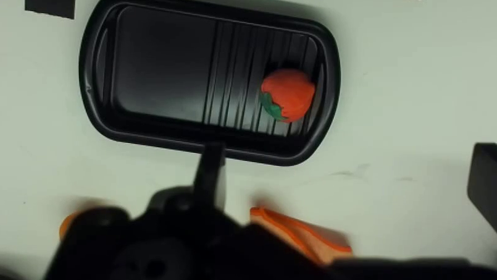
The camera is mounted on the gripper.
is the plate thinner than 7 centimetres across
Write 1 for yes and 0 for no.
0

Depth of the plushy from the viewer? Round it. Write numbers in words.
forty-three centimetres

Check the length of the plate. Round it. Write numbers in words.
twenty-six centimetres

